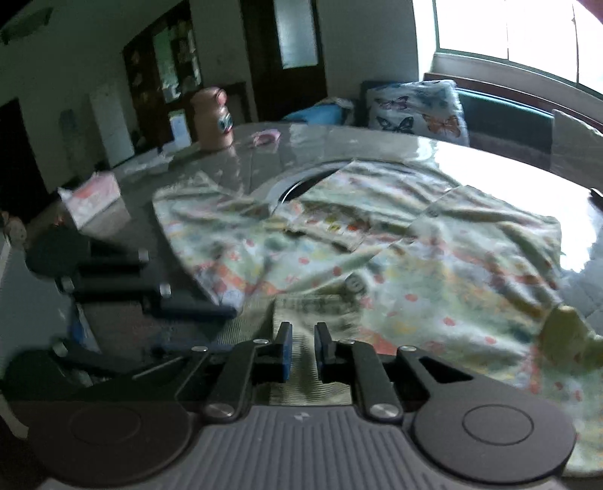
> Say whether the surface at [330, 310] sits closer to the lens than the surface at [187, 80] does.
yes
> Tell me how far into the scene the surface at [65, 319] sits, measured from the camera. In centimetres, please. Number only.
10.8
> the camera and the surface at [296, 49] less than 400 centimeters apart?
yes
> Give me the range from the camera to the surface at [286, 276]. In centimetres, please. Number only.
22.4
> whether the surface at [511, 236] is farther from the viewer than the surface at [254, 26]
no
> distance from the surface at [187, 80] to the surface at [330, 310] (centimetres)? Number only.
336.9
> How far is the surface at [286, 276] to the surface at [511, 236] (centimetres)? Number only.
24.6
